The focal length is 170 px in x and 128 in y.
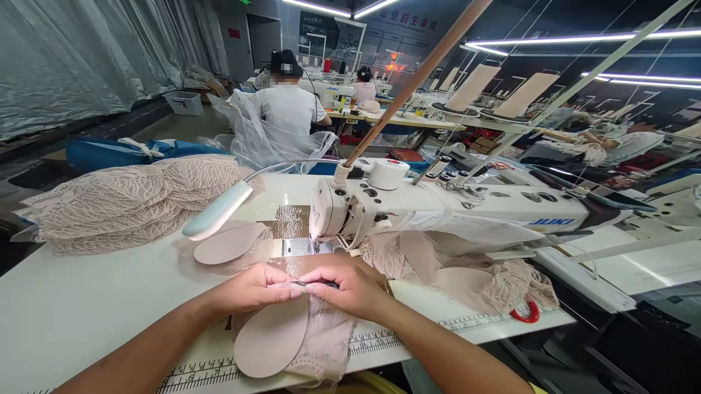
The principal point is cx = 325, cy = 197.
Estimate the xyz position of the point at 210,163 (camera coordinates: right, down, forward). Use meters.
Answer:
(-0.251, -0.098, 0.373)

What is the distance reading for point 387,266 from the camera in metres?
0.319

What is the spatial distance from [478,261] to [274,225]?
44.5 centimetres

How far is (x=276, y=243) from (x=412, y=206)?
0.272m

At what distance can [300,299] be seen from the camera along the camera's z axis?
0.766 ft

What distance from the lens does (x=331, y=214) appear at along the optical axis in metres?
0.186

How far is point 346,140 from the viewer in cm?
234.7

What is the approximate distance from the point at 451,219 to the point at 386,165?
0.128m

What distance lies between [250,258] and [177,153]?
42.4cm

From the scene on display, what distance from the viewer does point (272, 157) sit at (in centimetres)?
48.8

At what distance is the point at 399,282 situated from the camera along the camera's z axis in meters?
0.320

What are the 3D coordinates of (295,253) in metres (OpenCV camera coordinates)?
(-0.058, 0.147, 0.340)

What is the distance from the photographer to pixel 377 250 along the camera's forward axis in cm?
34.0

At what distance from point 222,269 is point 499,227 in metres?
0.438

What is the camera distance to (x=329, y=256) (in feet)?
1.141

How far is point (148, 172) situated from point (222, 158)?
135mm

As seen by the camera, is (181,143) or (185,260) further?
(181,143)

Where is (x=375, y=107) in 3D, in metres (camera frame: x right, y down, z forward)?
(0.436, -1.015, 1.461)

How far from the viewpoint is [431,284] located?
323 millimetres
